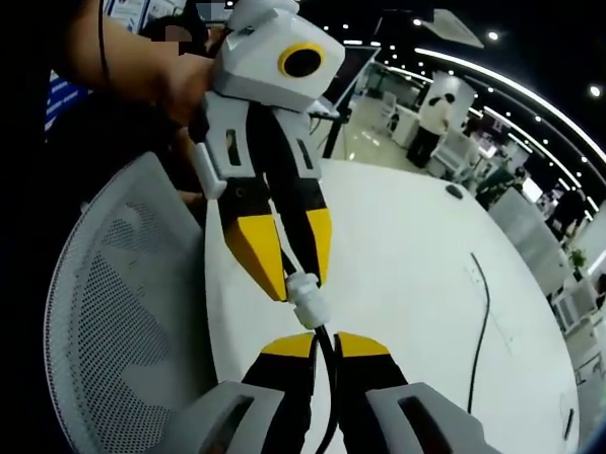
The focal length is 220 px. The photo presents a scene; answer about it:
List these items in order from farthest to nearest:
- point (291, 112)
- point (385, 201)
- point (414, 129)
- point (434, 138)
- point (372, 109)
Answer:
point (372, 109) > point (414, 129) > point (434, 138) > point (385, 201) > point (291, 112)

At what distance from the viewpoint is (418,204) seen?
0.61 meters

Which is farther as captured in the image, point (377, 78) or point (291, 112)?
point (377, 78)

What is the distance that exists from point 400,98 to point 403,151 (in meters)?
2.23

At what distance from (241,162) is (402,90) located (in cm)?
634.6

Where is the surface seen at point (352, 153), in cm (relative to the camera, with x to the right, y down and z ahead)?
(71.0, -107.1, 293.2)

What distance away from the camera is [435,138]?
9.097ft

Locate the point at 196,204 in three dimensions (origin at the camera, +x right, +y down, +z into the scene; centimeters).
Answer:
(-35.0, -7.5, 64.1)

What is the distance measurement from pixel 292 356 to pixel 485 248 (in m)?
0.80

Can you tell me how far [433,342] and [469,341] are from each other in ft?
0.36

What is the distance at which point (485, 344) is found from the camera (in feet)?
0.92

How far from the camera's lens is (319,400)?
197 millimetres

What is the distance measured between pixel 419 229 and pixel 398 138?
4114mm

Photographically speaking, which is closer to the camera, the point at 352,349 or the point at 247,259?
the point at 352,349

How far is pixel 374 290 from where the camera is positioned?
33.9cm

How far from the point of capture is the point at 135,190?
7.89 inches

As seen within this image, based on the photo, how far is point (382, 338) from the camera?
276 millimetres

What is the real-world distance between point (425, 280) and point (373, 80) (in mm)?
6287

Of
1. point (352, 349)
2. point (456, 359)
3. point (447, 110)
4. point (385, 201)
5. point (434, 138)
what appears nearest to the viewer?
point (352, 349)

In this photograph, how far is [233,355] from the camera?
0.22 m

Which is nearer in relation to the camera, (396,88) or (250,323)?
(250,323)

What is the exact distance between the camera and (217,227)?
0.36m

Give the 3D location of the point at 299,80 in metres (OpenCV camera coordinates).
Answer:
(-0.004, -0.095, 0.116)
